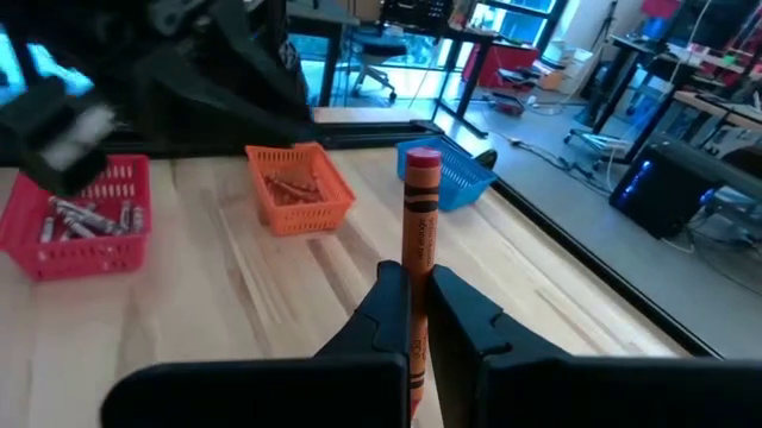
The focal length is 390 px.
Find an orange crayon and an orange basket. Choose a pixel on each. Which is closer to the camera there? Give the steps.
Orange crayon: pixel (424, 158), depth ≈ 9.1 cm
Orange basket: pixel (300, 177), depth ≈ 59.9 cm
Depths: 9.1 < 59.9
Closer to the camera: orange crayon
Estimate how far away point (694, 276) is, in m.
2.374
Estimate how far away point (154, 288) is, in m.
0.390
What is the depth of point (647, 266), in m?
2.332
